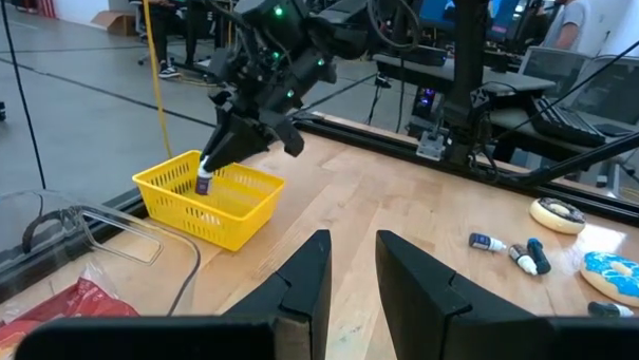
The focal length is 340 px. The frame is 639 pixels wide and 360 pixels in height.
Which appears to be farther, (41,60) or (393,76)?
(41,60)

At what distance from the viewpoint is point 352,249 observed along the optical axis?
43.2cm

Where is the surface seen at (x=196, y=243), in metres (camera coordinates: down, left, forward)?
(0.074, 0.142, 0.396)

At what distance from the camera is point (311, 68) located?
16.74 inches

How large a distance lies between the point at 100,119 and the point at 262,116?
289.9 cm

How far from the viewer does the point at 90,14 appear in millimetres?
5224

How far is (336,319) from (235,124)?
24.7 centimetres

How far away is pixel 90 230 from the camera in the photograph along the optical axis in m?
0.362

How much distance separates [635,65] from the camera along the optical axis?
1461mm

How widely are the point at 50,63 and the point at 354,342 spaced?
4.811 meters

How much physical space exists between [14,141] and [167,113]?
1.123m

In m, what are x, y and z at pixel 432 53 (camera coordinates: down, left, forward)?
(-0.420, -0.375, 1.131)

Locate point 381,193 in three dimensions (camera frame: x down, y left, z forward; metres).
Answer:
(0.023, -0.105, 0.578)

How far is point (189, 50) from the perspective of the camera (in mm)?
3902

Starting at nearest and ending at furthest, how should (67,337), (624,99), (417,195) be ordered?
(67,337)
(417,195)
(624,99)

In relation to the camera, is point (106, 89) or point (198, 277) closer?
point (198, 277)

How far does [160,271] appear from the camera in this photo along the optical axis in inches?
13.71

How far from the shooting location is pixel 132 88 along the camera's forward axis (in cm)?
349.8

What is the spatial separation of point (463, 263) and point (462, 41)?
386 millimetres

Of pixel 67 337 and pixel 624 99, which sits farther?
pixel 624 99

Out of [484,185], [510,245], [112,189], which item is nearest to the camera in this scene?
[510,245]

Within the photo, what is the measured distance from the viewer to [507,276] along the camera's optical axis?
432 mm

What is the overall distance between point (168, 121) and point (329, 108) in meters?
1.652
